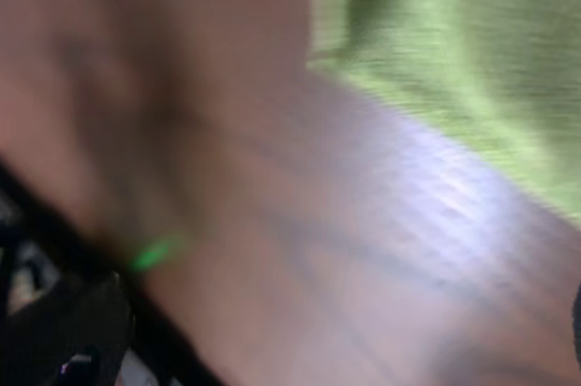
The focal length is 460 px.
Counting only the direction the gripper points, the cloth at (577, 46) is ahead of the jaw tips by 2.0 inches.
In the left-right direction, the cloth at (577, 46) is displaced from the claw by 2.4 inches right.
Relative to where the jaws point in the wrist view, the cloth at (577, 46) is 1.7 inches up.
